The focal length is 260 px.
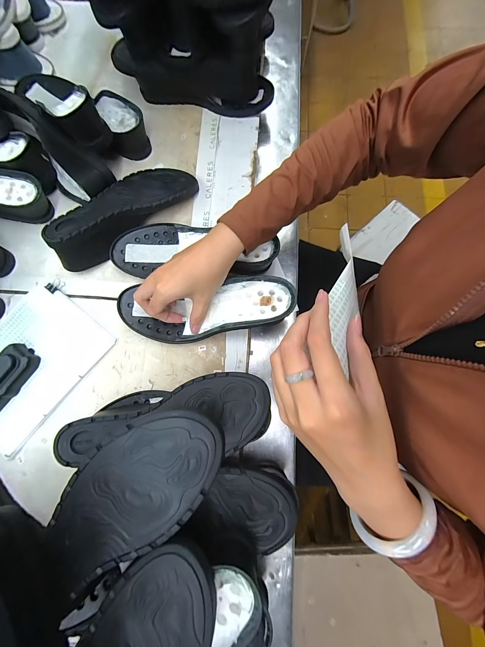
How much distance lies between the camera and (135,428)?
213 millimetres

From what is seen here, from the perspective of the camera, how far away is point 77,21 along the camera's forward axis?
0.52 meters

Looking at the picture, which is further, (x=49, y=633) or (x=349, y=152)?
(x=349, y=152)

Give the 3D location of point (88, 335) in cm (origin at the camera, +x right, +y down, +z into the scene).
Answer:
(-23.4, 1.8, 38.7)

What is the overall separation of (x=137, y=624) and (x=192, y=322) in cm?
27.8

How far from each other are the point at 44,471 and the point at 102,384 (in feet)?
0.44

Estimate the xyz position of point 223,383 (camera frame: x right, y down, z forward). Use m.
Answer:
(-0.022, 0.070, 0.296)

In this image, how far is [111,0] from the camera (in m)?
0.35

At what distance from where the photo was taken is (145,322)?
0.38 m

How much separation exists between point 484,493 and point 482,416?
52 millimetres

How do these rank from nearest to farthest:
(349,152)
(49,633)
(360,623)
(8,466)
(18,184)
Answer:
1. (49,633)
2. (349,152)
3. (8,466)
4. (18,184)
5. (360,623)

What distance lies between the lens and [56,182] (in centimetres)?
43.0

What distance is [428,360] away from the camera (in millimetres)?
197

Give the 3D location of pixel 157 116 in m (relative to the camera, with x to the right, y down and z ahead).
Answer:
(-0.159, -0.387, 0.477)

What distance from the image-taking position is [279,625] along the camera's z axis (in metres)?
0.32

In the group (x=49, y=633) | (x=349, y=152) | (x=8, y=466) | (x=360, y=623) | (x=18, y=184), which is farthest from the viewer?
(x=360, y=623)

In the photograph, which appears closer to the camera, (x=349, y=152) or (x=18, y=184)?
(x=349, y=152)

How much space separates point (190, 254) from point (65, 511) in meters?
0.26

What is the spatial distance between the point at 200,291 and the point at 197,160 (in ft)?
0.95

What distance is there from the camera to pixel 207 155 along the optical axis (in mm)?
453

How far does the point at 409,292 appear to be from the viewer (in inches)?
8.85

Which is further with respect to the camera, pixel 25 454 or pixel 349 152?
pixel 25 454

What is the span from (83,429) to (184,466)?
154 millimetres
